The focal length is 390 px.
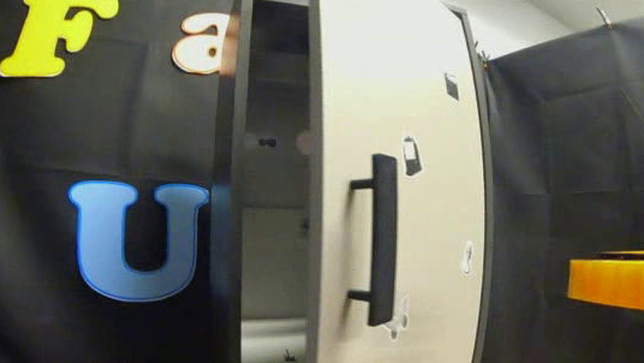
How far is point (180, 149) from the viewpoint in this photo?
873 mm

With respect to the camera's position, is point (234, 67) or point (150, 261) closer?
point (234, 67)

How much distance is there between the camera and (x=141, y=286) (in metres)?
0.767

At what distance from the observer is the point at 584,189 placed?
1122mm

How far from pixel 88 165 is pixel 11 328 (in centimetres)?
48.8

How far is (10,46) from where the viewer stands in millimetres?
690

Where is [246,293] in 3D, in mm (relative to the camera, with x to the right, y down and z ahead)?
(-146, 254, 722)

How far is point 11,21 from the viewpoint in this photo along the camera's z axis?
69.5 cm

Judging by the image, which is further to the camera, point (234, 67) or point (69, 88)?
point (69, 88)

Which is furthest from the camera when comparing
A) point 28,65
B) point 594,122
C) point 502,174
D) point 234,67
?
point 502,174

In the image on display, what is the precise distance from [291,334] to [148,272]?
0.394m

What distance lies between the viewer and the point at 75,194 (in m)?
0.736

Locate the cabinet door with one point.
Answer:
(389, 251)

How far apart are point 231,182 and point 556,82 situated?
1379mm

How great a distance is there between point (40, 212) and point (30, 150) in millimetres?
167

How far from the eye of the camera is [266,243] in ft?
2.430

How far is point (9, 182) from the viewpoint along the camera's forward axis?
660 millimetres

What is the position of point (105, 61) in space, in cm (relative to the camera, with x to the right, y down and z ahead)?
(-53.5, -35.8, 82.0)
